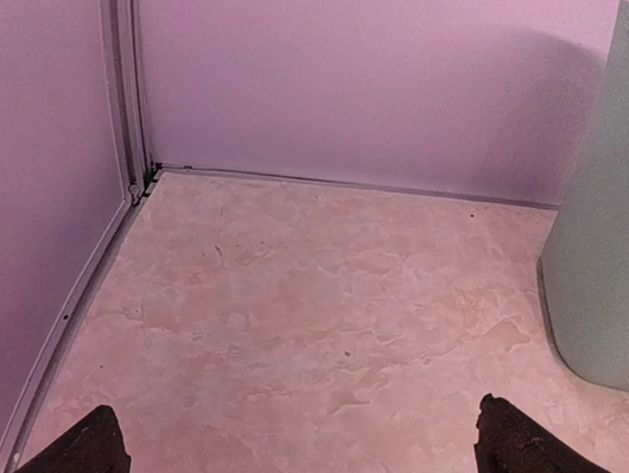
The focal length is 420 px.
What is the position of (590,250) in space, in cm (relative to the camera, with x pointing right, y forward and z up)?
(20.3, 26.4, -1.1)

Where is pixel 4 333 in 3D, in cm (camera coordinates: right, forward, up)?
(-22.4, 24.1, -7.3)

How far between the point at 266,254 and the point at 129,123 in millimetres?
213

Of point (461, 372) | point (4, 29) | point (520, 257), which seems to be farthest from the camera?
point (520, 257)

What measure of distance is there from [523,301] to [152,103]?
42.9cm

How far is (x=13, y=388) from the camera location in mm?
251

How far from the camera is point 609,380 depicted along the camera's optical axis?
259 mm

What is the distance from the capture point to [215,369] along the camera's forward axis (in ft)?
0.88

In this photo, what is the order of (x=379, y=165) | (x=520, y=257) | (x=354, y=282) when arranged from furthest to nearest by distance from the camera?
(x=379, y=165) → (x=520, y=257) → (x=354, y=282)

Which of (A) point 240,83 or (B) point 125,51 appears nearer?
(B) point 125,51

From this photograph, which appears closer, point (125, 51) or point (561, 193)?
point (125, 51)

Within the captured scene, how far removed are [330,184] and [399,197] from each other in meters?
0.09

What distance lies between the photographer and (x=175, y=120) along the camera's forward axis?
441 mm

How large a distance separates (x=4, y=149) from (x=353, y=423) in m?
0.29

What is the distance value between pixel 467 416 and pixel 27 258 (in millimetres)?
340

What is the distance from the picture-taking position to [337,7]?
359 mm

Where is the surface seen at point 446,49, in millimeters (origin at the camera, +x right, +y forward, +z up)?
(135, 381, 187)

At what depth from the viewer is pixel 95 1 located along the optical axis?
30.7 cm

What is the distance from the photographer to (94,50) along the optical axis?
32.7 centimetres

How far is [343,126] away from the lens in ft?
1.45

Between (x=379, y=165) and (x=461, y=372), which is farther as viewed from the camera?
(x=379, y=165)

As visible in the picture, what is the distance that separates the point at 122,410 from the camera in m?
0.23

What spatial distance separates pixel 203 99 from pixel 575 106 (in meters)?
0.43
